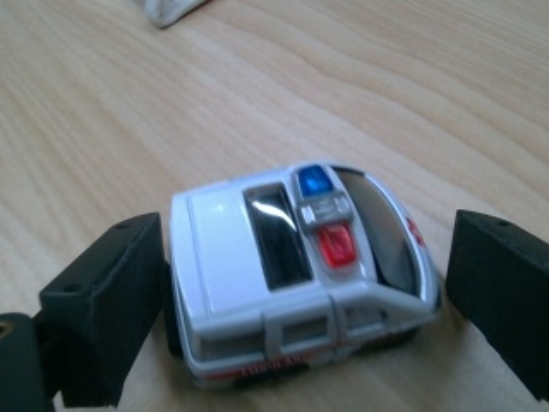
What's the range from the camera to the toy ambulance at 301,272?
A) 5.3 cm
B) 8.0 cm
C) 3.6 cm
B) 8.0 cm

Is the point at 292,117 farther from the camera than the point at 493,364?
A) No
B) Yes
B) Yes

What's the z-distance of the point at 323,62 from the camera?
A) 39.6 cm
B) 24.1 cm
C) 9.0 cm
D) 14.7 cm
D) 14.7 cm

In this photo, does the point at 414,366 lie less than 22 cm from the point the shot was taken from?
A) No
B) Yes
B) Yes

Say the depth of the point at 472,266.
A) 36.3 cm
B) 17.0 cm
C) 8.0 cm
C) 8.0 cm

